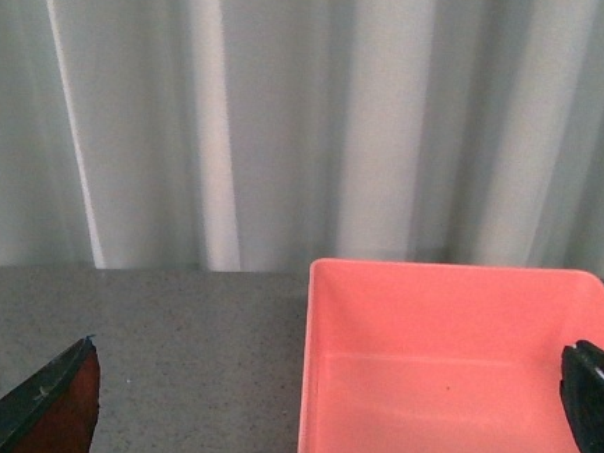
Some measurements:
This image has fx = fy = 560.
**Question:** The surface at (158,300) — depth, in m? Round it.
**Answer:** Approximately 0.61 meters.

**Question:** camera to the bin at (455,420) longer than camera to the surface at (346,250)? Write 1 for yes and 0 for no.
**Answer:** 0

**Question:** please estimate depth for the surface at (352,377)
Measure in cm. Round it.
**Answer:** Estimated at 51 centimeters.

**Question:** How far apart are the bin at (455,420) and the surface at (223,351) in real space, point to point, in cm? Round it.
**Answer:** That's roughly 22 centimeters.

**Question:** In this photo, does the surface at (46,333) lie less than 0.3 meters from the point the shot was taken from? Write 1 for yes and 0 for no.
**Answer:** 0

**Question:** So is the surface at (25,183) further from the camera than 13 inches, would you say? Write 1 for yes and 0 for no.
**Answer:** 1

